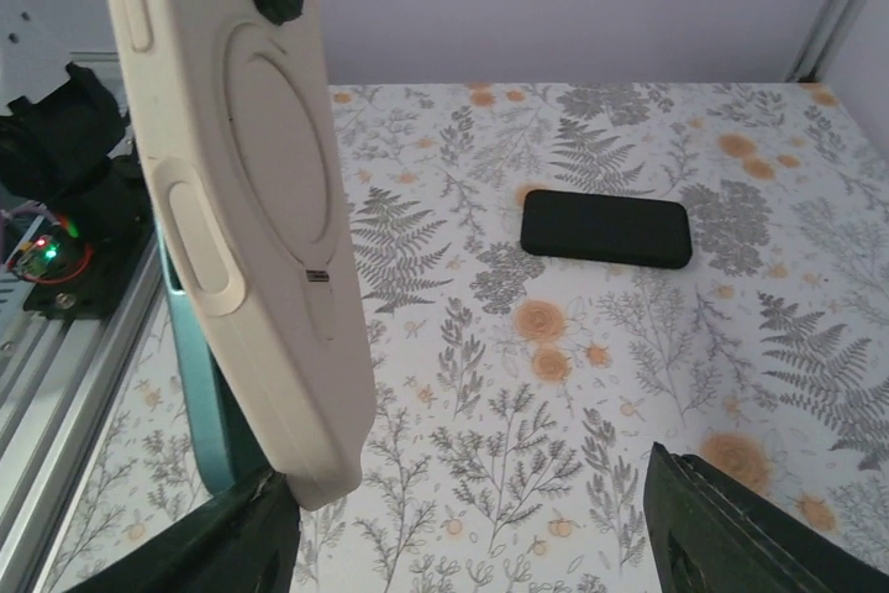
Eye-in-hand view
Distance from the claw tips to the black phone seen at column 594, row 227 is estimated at 16.2 in.
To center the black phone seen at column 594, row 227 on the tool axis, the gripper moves 3.9 in to the right and 2.9 in down.
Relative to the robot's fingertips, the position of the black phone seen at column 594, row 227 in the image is higher.
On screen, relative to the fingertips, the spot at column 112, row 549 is lower.
